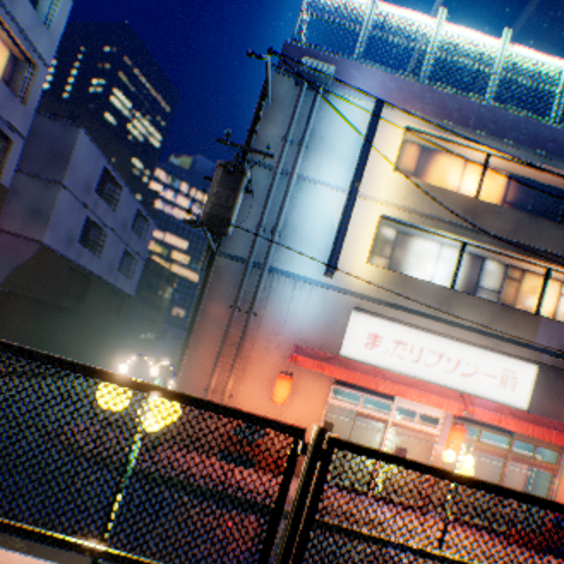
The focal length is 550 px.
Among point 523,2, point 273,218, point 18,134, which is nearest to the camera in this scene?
point 273,218

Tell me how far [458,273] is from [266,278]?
6359 millimetres

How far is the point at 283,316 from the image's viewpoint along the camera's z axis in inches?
650

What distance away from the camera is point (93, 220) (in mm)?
32348

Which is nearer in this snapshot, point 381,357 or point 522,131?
point 381,357

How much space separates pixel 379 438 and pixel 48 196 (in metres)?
19.8

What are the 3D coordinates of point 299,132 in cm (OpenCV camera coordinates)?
(58, -450, 1757)

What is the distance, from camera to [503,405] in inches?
623

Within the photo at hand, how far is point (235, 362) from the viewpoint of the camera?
1588 cm

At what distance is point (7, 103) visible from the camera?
2090 cm

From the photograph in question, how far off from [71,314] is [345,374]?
2391 cm

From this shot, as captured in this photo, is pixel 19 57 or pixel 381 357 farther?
pixel 19 57

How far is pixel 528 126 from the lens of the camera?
1771cm

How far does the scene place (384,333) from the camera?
1666cm

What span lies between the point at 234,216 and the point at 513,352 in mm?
9461

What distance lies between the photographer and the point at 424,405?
16.2m

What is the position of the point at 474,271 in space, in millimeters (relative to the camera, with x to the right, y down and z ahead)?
(6344, -275, 17874)

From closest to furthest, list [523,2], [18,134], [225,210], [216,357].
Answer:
[225,210] < [216,357] < [18,134] < [523,2]

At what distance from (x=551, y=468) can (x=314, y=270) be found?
9484mm

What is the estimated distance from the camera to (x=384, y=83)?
58.8 ft

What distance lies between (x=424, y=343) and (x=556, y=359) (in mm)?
4086

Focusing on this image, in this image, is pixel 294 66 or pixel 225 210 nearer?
pixel 225 210

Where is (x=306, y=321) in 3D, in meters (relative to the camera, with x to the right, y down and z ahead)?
(0.76, 1.25, 16.48)
